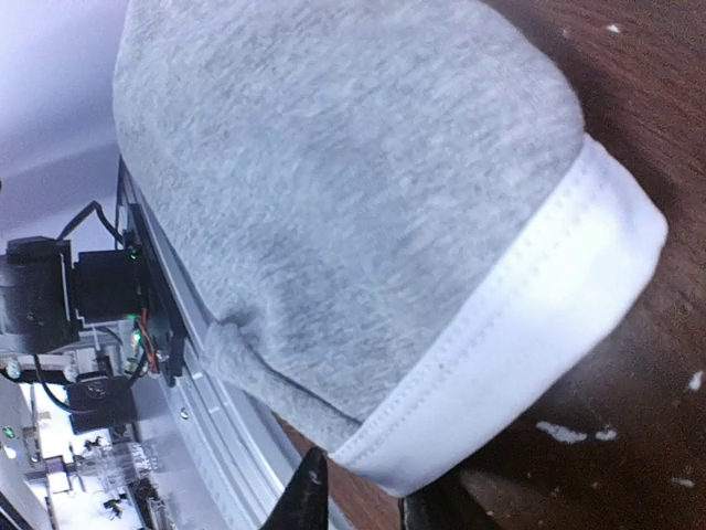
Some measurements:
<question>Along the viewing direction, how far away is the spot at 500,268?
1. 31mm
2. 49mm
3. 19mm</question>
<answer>2</answer>
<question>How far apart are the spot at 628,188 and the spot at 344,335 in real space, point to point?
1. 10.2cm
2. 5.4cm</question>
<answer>2</answer>
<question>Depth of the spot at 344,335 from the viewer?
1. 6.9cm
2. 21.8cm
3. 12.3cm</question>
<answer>1</answer>
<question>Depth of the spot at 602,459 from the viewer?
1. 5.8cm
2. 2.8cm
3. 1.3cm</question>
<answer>1</answer>
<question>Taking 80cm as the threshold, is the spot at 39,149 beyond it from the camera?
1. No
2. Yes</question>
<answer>1</answer>
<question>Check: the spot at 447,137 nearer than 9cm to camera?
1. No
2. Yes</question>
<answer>2</answer>
